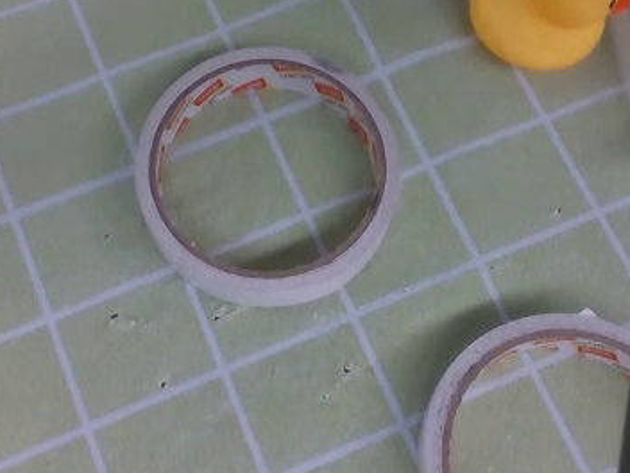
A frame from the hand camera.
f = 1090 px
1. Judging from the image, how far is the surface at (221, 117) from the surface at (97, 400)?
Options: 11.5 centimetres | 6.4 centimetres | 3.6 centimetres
11.5 centimetres
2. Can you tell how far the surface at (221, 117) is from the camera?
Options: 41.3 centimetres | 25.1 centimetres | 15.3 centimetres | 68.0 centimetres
41.3 centimetres
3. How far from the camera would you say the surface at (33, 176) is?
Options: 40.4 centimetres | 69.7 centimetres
40.4 centimetres
